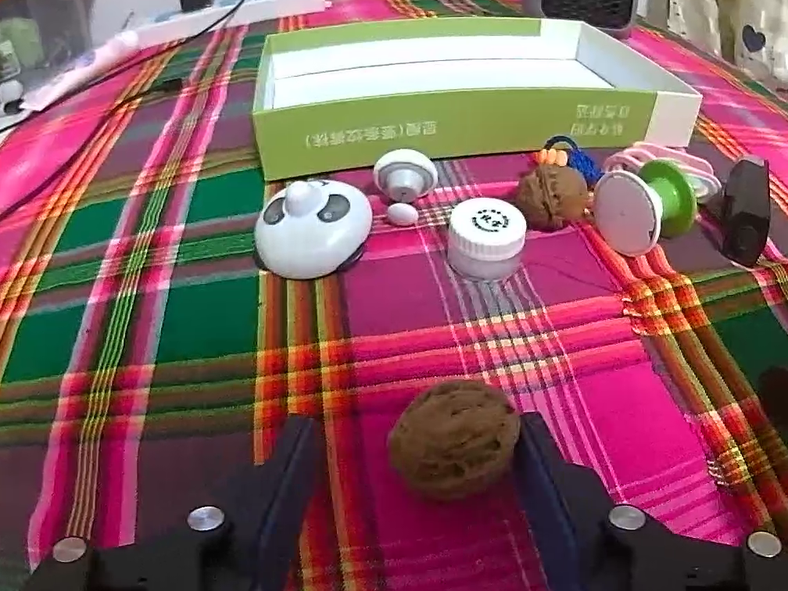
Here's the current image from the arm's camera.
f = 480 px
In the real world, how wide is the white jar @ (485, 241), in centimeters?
2.7 centimeters
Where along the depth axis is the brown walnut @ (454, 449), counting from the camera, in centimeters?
10.3 centimeters
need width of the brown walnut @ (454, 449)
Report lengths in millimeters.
31 millimeters
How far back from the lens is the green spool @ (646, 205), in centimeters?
15.8 centimeters
